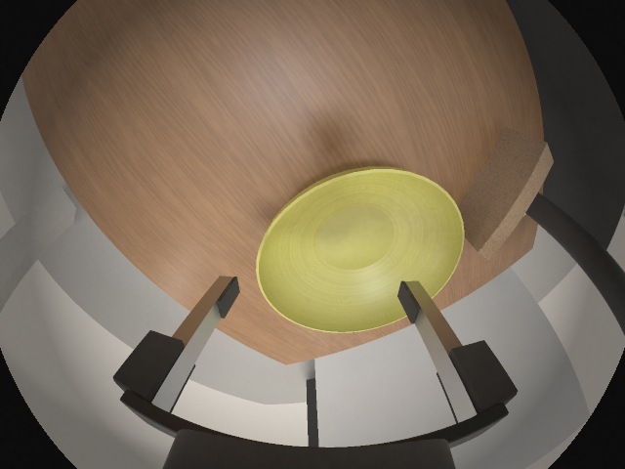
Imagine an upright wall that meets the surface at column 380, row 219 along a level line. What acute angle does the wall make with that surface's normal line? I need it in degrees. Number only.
0
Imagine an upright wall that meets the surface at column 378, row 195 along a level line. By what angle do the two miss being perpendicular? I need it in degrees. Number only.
30
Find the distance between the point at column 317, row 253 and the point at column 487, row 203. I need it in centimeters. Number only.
24.3
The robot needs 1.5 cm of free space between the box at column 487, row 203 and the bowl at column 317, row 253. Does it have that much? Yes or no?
yes
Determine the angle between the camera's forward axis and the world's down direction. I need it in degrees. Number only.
35
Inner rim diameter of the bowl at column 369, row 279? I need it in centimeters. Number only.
23.5
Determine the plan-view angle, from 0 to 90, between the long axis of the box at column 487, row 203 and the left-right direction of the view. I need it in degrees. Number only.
65
